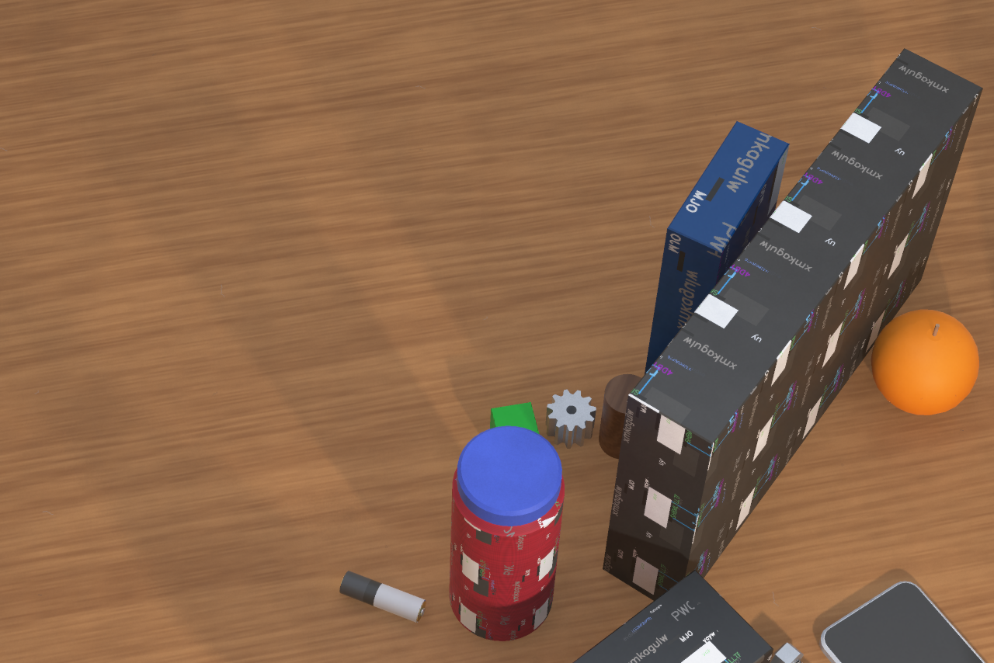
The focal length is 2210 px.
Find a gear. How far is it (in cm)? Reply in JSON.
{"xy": [570, 418], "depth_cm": 136.5}
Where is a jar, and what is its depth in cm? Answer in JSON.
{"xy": [505, 532], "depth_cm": 119.1}
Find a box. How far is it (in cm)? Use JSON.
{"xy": [785, 328], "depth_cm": 119.7}
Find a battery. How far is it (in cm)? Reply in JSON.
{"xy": [382, 596], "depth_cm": 130.0}
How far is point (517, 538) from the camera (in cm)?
119.4
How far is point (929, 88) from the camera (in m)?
1.298
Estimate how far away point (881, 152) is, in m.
1.269
